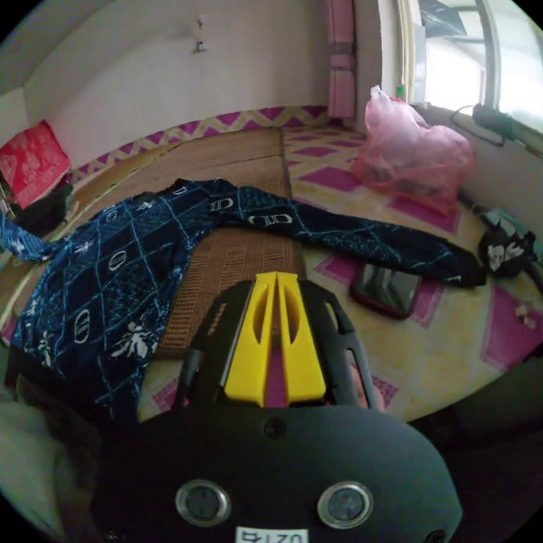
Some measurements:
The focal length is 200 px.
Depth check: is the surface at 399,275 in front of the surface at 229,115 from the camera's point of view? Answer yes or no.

Yes.

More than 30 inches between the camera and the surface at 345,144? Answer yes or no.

Yes.

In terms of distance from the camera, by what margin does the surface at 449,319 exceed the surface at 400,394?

2.1 inches behind.

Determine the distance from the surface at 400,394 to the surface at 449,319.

It's about 6.5 inches.

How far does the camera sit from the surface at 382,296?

About 11.5 inches.

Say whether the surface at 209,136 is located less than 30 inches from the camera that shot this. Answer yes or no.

No.

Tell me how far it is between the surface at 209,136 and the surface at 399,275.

The distance is about 84.3 inches.

